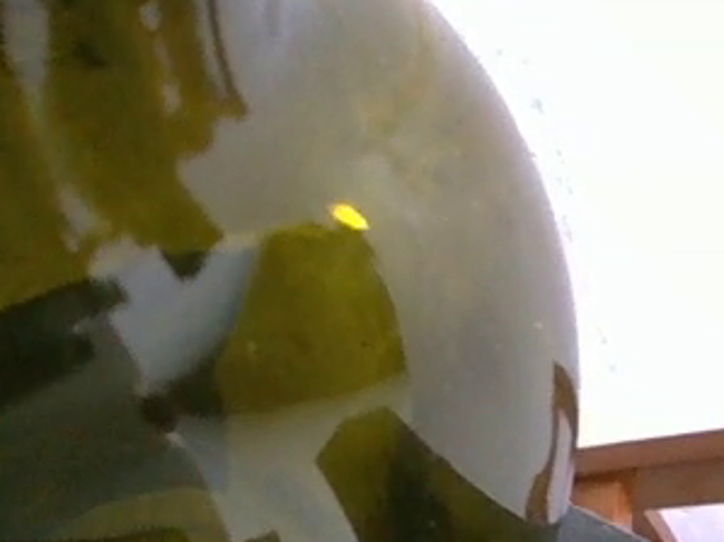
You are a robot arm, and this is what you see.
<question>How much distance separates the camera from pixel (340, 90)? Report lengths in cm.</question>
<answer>7.7</answer>
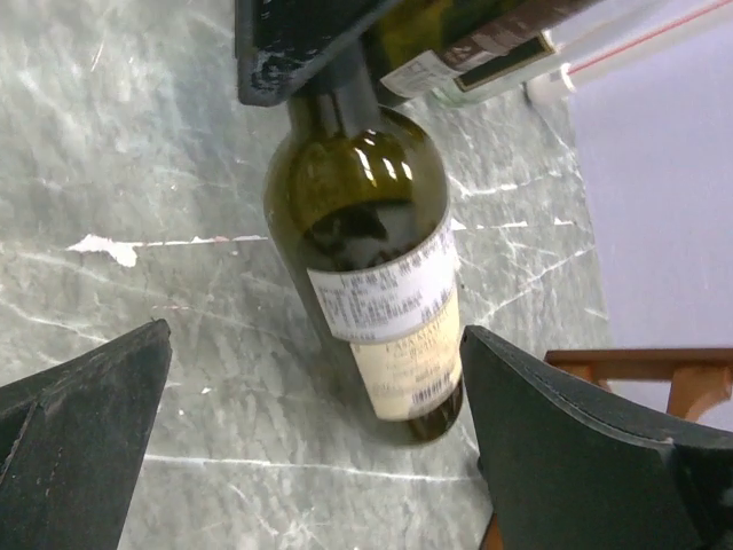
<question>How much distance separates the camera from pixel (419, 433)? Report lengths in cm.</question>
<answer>25.6</answer>
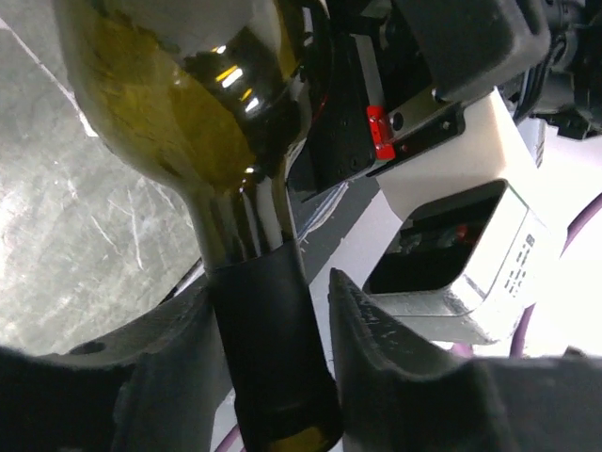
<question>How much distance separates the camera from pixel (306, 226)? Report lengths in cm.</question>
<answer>35.7</answer>
